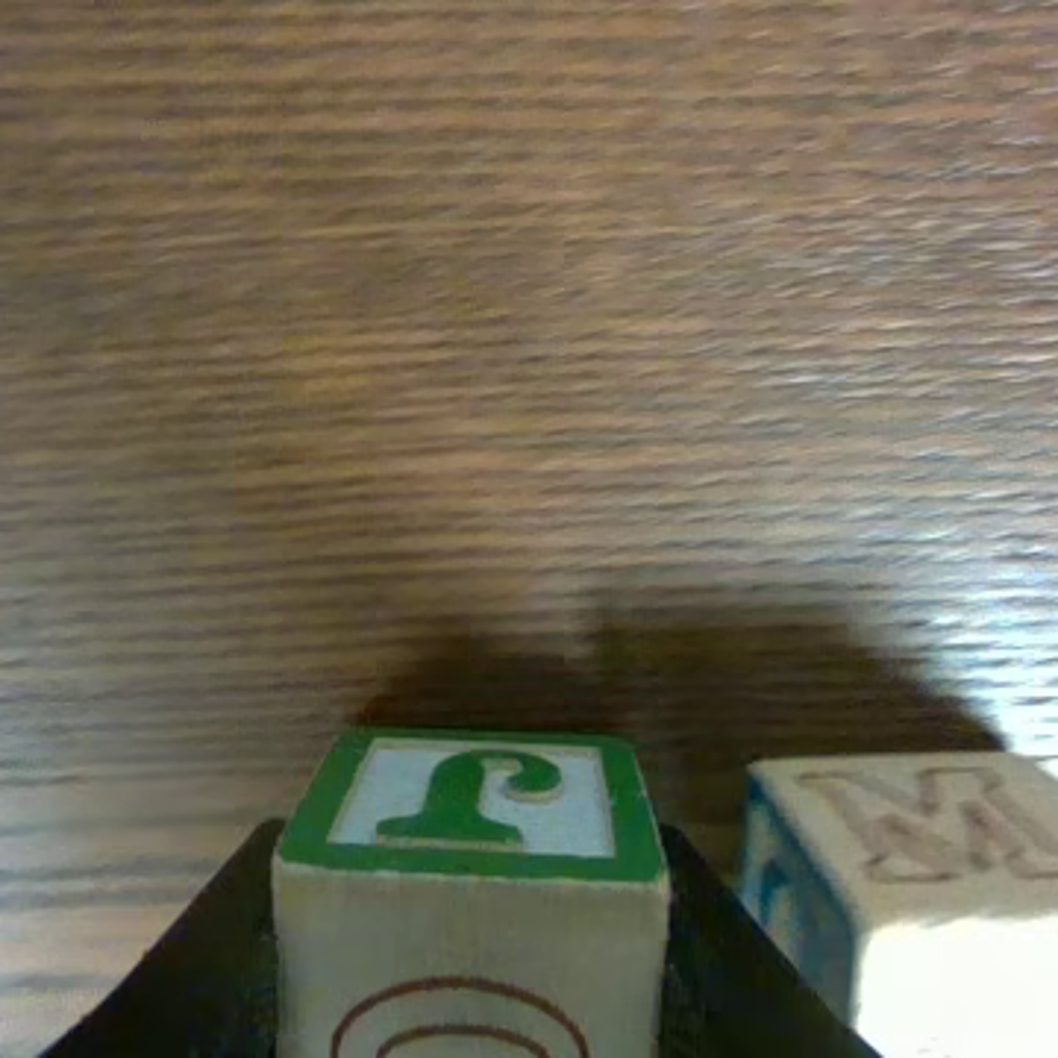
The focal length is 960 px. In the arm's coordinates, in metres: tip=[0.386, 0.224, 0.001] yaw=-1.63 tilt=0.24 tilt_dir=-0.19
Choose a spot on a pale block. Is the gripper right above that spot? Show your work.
Pale block: pixel (465, 862)
Going straight down, the gripper lands at: (459, 875)
Offset right in the image ≈ 0.000 m
Offset up in the image ≈ 0.012 m
Image right, in the arm's axes = (cos(yaw), sin(yaw)) = (cos(-1.63), sin(-1.63)) = (-0.059, -0.998)
Image up, in the arm's axes = (-sin(yaw), cos(yaw)) = (0.998, -0.059)
Move = offset right × image right + offset up × image up = 0.000 × (-0.059, -0.998) + 0.012 × (0.998, -0.059) = (0.012, -0.001) m
Target = tip + move = (0.386, 0.224) + (0.012, -0.001) = (0.398, 0.223) m
Distance to move = √(0.012² + (-0.001)²) = 0.012 m
Lined up (within 0.02 m)? 0.012 < 0.02, so yes
